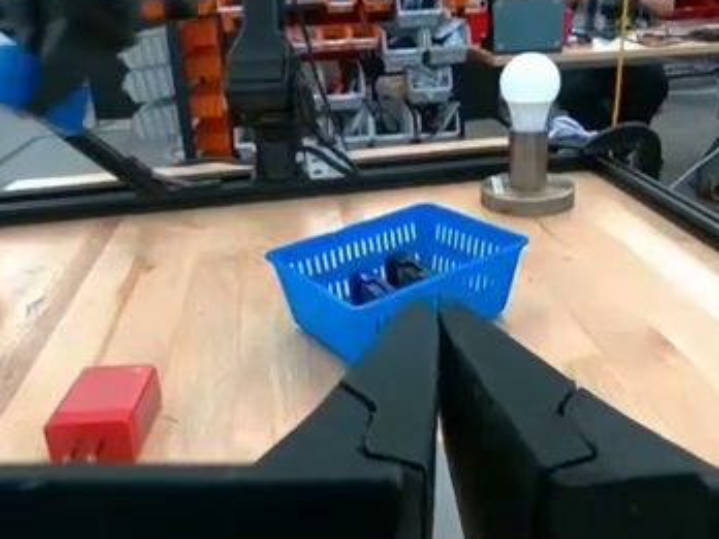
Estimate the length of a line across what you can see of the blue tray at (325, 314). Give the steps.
Real size ≈ 16.7 cm
Edge pixels: (292, 312), (525, 239)
Size in the image = √((525 - 292)² + (312 - 239)²) = 244 px
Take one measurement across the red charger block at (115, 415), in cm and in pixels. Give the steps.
Real size ≈ 5.5 cm
Edge pixels: (52, 415), (158, 415)
Size in the image = 158 - 52 = 106 px
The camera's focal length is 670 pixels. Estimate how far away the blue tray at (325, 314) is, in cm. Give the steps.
Depth = focal length × real size / size in the image = 670 × 16.7 / 244 = 45.9 cm
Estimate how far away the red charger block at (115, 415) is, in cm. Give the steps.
Depth = focal length × real size / size in the image = 670 × 5.5 / 106 = 34.8 cm
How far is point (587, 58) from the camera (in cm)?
210.6
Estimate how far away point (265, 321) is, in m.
0.492
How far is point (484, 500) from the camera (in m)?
0.075
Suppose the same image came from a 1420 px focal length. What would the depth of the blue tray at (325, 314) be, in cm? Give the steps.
Depth = focal length × real size / size in the image = 1420 × 16.7 / 244 = 97.2 cm
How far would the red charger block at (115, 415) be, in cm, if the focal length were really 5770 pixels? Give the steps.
Depth = focal length × real size / size in the image = 5770 × 5.5 / 106 = 299.4 cm
